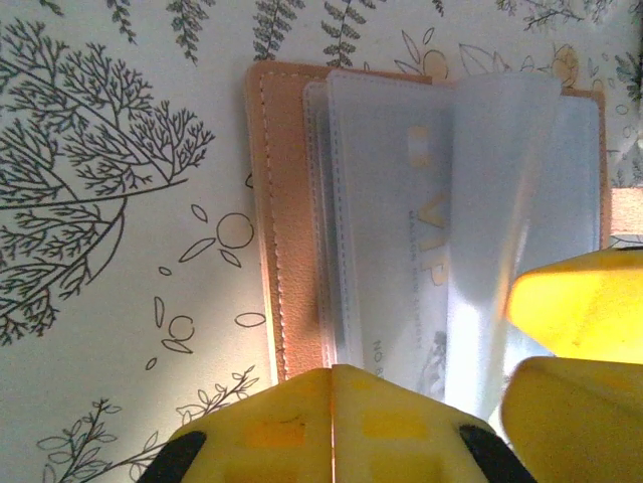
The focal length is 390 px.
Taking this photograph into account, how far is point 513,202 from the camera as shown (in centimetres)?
11.5

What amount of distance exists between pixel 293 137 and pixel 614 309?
96 millimetres

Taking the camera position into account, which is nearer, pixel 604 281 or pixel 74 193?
pixel 74 193

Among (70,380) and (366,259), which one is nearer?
(70,380)

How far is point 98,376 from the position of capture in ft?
0.270

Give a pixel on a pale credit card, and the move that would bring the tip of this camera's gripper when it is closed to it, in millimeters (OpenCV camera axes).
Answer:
(402,215), offset (19, -42, 14)

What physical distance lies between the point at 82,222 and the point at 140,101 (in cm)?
2.8

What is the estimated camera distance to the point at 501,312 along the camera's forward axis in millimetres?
118

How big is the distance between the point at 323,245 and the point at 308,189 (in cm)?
1.4

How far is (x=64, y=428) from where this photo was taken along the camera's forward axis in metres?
0.080

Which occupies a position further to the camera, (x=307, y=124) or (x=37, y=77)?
(x=307, y=124)

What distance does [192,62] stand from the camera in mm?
87

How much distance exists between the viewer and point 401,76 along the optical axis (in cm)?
11.5

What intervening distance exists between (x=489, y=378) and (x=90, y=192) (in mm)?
120

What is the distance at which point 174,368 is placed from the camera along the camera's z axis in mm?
90

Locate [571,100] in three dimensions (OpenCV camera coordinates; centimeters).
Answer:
(9.7, -5.6, 15.2)

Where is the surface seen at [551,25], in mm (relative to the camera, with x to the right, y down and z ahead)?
(88, -84, 150)

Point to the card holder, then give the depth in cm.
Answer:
(282, 201), 9.6 cm

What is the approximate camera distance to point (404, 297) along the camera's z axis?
0.110 meters
